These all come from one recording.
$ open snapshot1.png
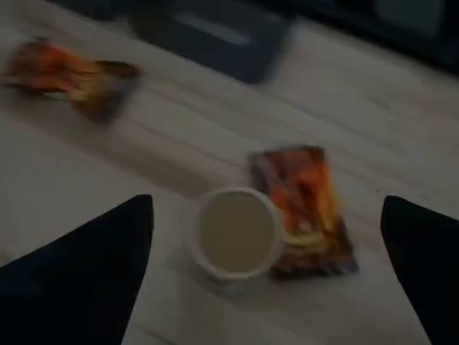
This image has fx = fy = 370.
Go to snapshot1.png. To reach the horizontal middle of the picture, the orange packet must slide left.
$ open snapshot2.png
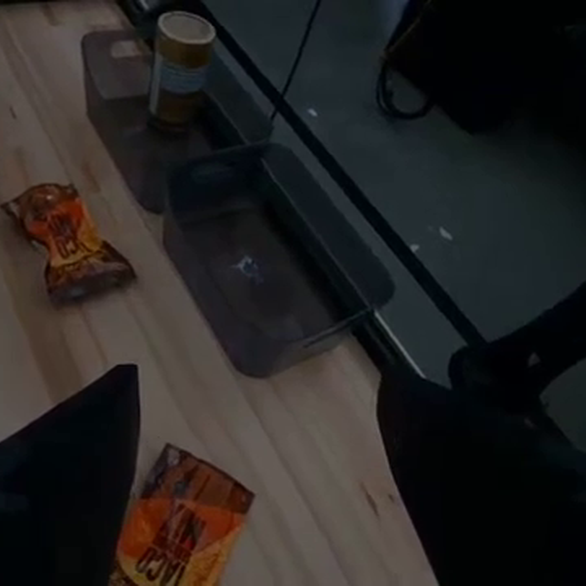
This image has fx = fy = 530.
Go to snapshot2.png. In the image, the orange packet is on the left.
